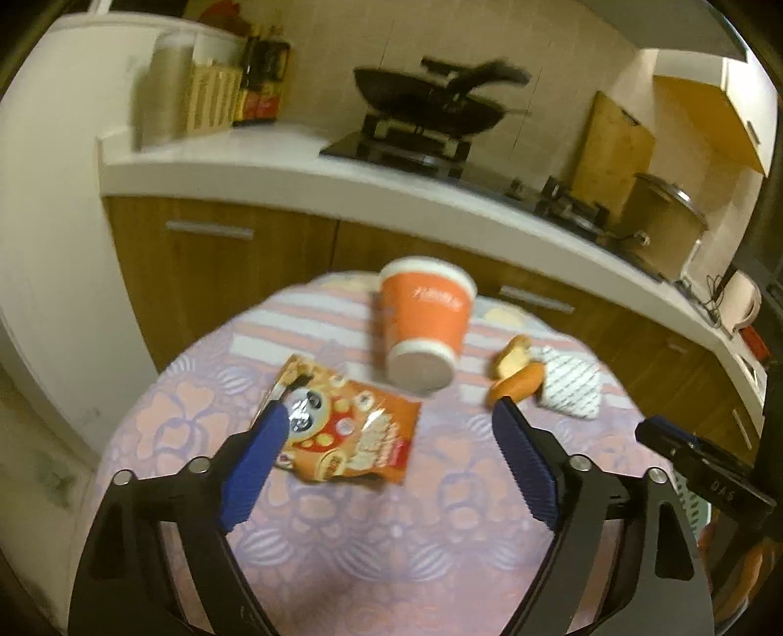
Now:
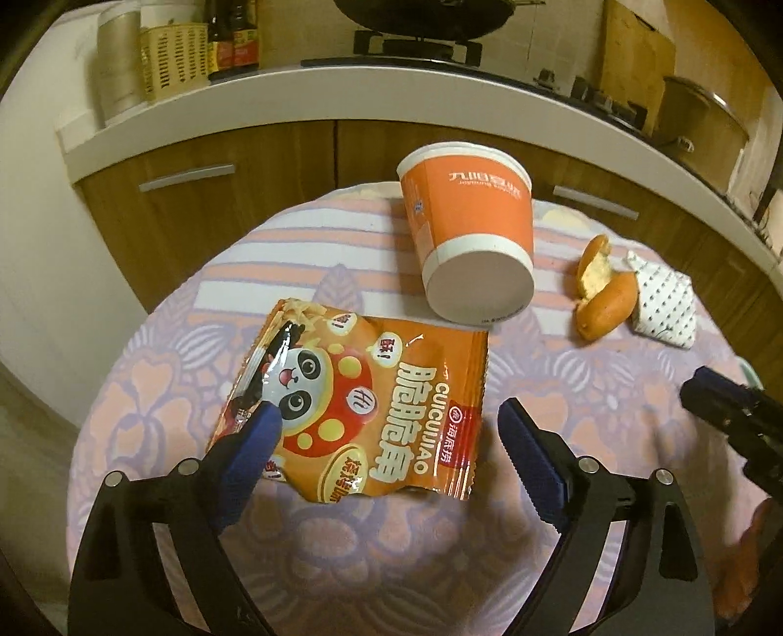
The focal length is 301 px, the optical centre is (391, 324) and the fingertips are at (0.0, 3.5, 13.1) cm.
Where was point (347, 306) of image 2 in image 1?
[337, 369]
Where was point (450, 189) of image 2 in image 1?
[414, 302]
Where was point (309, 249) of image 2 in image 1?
[313, 324]
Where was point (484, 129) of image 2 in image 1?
[451, 238]
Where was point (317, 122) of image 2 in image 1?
[325, 213]
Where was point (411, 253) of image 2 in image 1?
[381, 338]
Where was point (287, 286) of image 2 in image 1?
[296, 349]
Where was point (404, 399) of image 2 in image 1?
[371, 429]
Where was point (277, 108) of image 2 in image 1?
[295, 197]
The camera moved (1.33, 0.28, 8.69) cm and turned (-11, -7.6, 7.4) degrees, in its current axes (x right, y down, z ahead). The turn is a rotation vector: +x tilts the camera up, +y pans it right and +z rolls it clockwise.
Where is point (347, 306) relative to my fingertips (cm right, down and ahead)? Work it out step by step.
Match in image 1: (337, 369)
Lens distortion: small
Corrected for the turn = (337, 369) rotated by (11, 7.6, -7.4) degrees = (380, 315)
Parallax in x = 380 - 347 = 33 px
Pixels from centre = 380 - 391 = -11 px
Depth = (focal length · move right - pixels from centre · move ahead) / parallax = (301 · 1.33 - (-11) · 8.69) / 33 = (400.33 - (-95.59)) / 33 = 495.92 / 33 = 15.0 cm
Right of the camera = (x - centre x) · depth / focal length = (347 - 391) · 15.0 / 301 = -2.2 cm
Down from the camera = (y - centre y) · depth / focal length = (306 - 324) · 15.0 / 301 = -0.9 cm
From the fingertips = (right, down, depth) - fingertips = (-2.2, -0.9, 15.0) - (0.0, 3.5, 13.1) = (-2.2, -4.4, 1.9) cm
Is that point where the fingertips would close? no
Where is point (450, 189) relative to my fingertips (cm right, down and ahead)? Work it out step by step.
Match in image 1: (414, 302)
Lens distortion: too large to triangulate
Depth ≈ 14.5 cm
Right of the camera ≈ 3.1 cm
Down from the camera ≈ -7.1 cm
From the fingertips = (right, down, depth) - fingertips = (3.1, -7.1, 14.5) - (0.0, 3.5, 13.1) = (3.1, -10.6, 1.4) cm
Is that point where the fingertips would close? no
